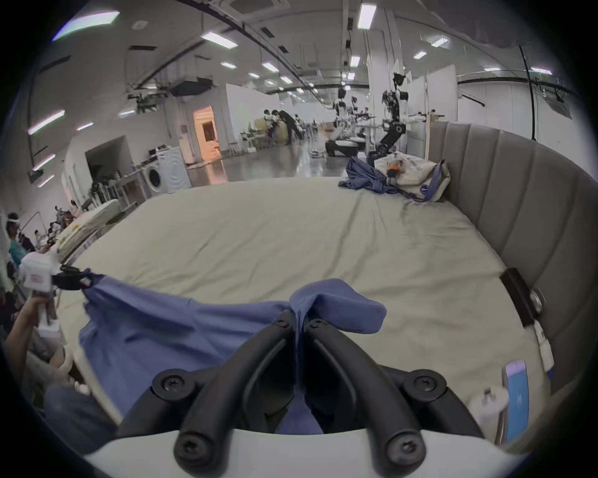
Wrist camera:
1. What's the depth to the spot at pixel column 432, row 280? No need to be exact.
1 ft
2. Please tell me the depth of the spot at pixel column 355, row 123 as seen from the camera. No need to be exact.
10 ft
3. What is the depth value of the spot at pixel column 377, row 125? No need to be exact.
10 ft
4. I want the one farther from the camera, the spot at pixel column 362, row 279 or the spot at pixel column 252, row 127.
the spot at pixel column 252, row 127
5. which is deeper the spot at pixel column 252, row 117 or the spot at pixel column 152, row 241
the spot at pixel column 252, row 117
